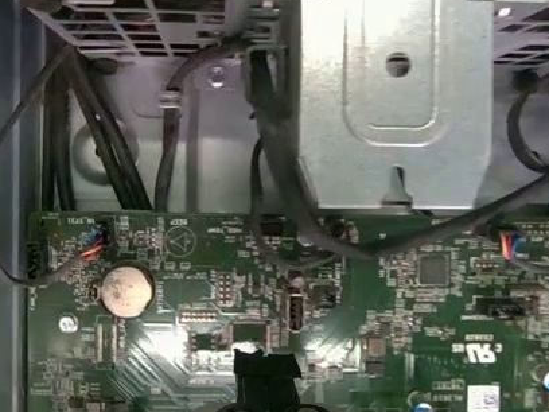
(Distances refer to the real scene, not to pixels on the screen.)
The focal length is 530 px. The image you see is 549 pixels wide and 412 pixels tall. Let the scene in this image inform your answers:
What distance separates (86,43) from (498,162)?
0.18m

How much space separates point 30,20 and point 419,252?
7.17 inches

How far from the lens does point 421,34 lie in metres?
0.13

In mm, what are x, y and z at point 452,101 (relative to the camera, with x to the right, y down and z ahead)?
(44, -26, 134)

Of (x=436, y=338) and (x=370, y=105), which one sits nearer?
(x=370, y=105)

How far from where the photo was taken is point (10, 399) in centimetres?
20.1

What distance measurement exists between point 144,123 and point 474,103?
138mm

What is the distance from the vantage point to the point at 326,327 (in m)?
0.22

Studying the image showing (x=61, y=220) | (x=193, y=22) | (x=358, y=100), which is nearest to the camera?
(x=358, y=100)

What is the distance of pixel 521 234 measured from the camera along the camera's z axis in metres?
0.23

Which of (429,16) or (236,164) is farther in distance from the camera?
(236,164)

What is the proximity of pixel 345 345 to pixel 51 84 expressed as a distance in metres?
0.16

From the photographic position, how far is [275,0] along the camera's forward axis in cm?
13.6

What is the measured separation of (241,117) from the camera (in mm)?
225

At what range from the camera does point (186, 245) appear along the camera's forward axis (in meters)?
0.21

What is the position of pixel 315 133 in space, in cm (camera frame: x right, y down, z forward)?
(1.0, -1.8, 13.1)

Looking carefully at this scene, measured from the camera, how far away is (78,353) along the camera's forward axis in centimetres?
21.2

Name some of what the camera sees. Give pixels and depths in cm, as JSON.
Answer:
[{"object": "silver metal bracket", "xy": [397, 45], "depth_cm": 13.2}]
